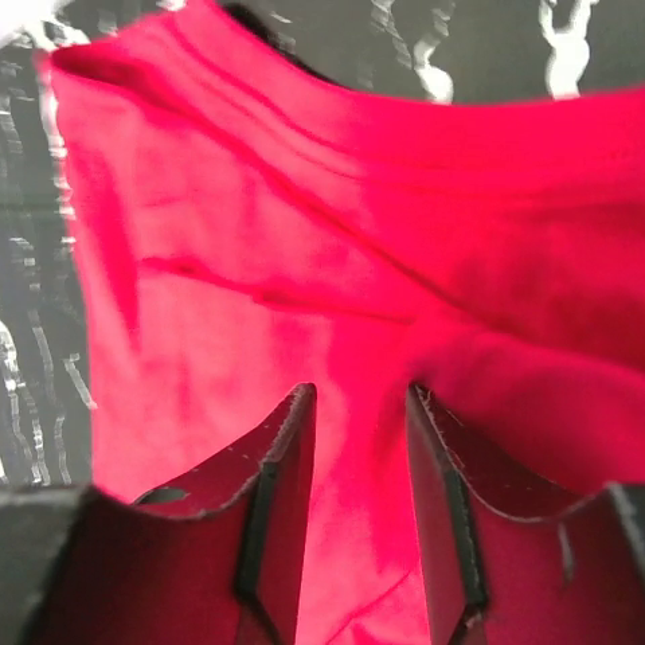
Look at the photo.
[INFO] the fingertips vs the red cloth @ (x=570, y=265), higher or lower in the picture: Lower.
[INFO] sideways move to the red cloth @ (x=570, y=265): Right by 2.0 in.
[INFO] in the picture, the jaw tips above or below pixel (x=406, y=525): Above.
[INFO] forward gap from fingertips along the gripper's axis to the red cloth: 0.5 in.
